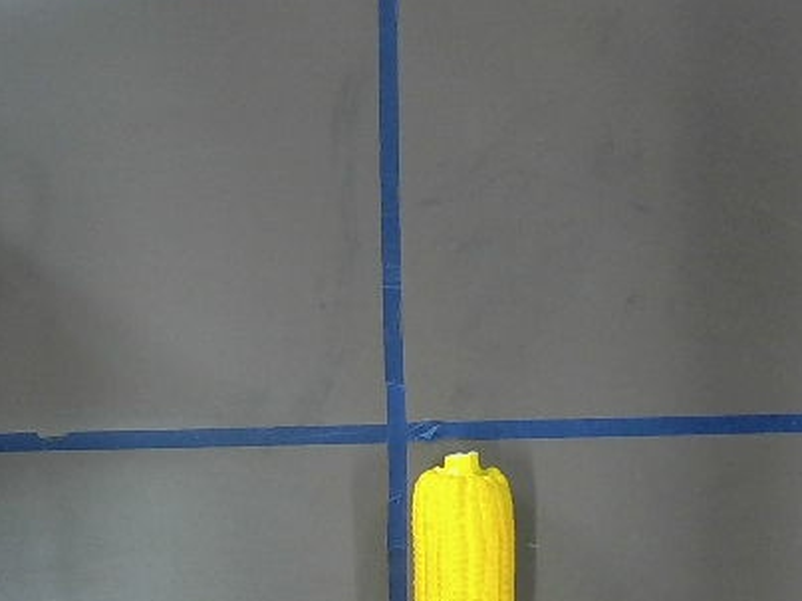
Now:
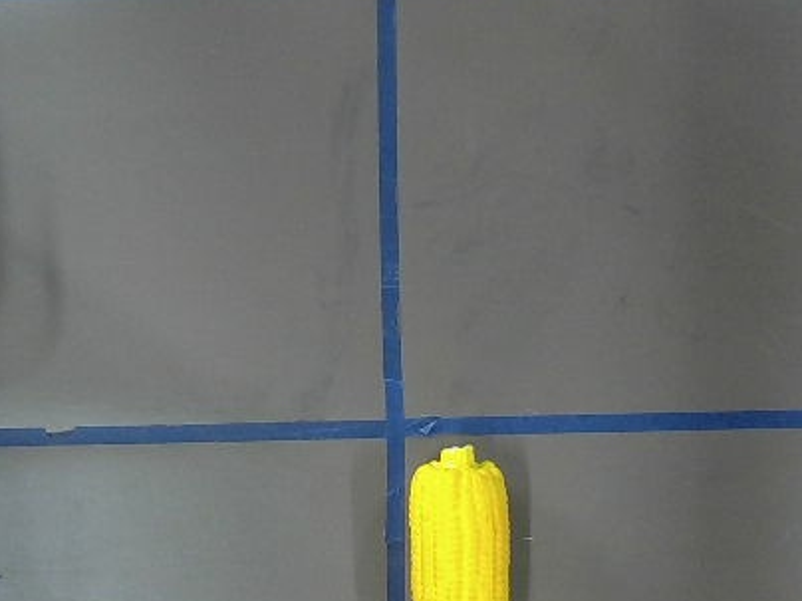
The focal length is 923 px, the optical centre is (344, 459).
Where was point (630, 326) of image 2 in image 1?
[638, 327]
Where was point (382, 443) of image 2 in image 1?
[383, 448]
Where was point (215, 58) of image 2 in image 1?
[211, 51]
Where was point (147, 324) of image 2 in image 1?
[142, 326]
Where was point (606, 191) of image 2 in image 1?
[614, 188]
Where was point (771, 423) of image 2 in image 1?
[782, 427]
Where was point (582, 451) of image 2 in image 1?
[589, 456]
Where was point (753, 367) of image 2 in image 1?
[764, 370]
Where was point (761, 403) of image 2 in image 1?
[772, 407]
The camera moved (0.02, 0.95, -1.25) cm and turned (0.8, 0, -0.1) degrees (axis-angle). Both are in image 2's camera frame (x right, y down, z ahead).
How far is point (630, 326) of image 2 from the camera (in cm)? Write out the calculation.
In image 1: (638, 327)
Lens distortion: small
Without the rotation = (638, 327) rotated by (-0.8, 0, 0.1) degrees = (638, 341)
Parallax in y = 341 − 326 = 15 px
Pixels from centre = 341 − 459 = -118 px
Depth = (focal length × move down − pixels from centre × move ahead) ÷ parallax = (923 × 0.95 − (-118) × (-1.25)) ÷ 15 = (876.85 − 147.5) ÷ 15 = 729.35 ÷ 15 = 48.6 cm
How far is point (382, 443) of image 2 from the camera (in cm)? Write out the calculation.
In image 1: (383, 448)
Lens distortion: small
Without the rotation = (383, 448) rotated by (-0.8, 0, 0.1) degrees = (383, 461)
Parallax in y = 461 − 443 = 18 px
Pixels from centre = 461 − 459 = 2 px
Depth = (focal length × move down − pixels from centre × move ahead) ÷ parallax = (923 × 0.95 − 2 × (-1.25)) ÷ 18 = (876.85 − (-2.5)) ÷ 18 = 879.35 ÷ 18 = 48.9 cm
